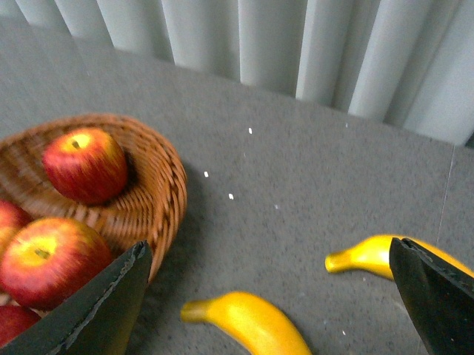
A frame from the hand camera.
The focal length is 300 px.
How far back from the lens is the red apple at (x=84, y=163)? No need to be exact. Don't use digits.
Twenty-seven centimetres
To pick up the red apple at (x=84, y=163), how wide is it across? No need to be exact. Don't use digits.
Seven centimetres
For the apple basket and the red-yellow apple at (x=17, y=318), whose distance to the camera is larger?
The apple basket
